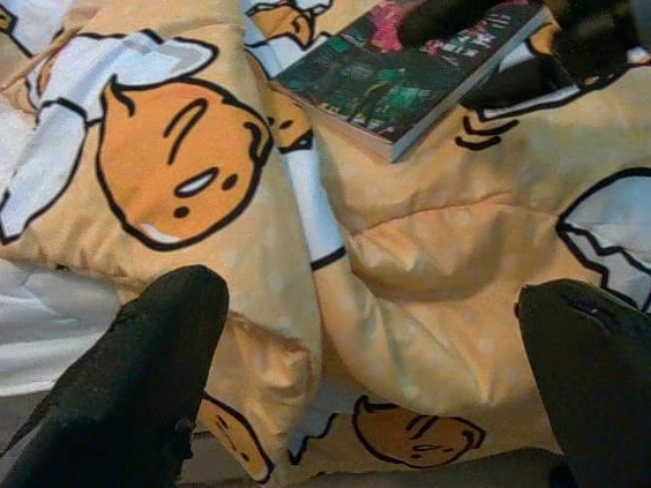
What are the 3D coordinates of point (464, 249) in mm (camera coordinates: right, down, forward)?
(95, 4, 321)

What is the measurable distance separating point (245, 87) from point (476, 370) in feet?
0.820

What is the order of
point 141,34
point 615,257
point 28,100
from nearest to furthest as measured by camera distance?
1. point 615,257
2. point 141,34
3. point 28,100

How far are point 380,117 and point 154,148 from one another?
0.528 ft

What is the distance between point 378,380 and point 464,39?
27.8 cm

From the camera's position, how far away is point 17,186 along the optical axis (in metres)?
0.365

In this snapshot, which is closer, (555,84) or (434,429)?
(555,84)

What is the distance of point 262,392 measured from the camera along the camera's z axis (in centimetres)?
31.0

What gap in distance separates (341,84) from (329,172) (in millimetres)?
87

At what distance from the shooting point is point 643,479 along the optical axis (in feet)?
0.202

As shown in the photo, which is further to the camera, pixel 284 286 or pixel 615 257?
pixel 615 257

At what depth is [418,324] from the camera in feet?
1.069

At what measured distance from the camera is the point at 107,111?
0.344m

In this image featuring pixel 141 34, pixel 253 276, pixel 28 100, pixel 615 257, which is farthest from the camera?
pixel 28 100

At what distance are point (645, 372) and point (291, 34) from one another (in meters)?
0.457

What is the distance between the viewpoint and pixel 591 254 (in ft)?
1.042

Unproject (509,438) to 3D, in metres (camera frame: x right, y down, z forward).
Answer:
(0.191, 0.203, 0.478)

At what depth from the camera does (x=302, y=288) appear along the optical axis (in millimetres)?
284

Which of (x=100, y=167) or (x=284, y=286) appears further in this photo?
(x=100, y=167)

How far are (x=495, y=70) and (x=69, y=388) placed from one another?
38.2cm

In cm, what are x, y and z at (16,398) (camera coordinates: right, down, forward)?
(-27.8, 13.9, 42.1)

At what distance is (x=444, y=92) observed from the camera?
1.157ft

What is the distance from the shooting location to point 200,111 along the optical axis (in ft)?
1.026
